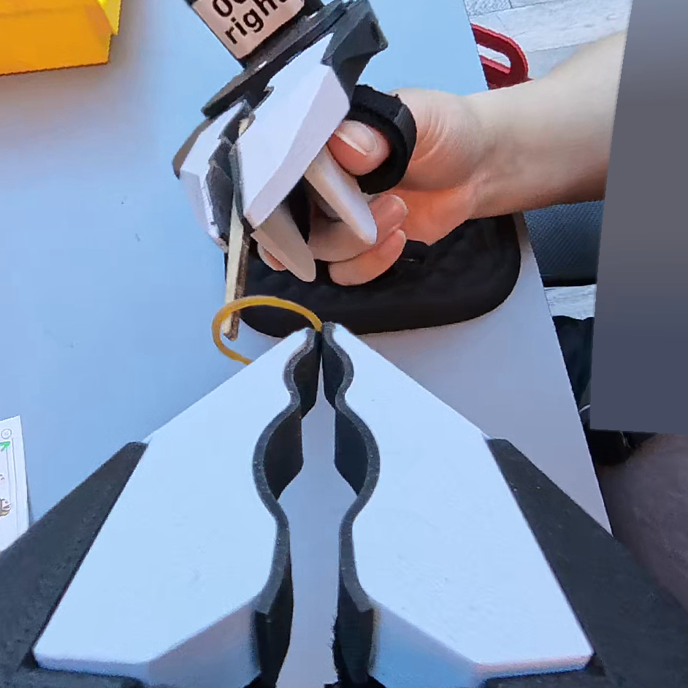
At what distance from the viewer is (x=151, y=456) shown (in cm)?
9.1

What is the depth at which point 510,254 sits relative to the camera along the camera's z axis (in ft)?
1.200

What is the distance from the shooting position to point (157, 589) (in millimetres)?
69

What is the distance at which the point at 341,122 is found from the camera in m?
0.200

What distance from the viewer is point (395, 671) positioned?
0.226 ft

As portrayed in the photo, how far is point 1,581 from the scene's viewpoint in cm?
7.0

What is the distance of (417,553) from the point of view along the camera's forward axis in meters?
0.075

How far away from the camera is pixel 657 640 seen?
0.065m
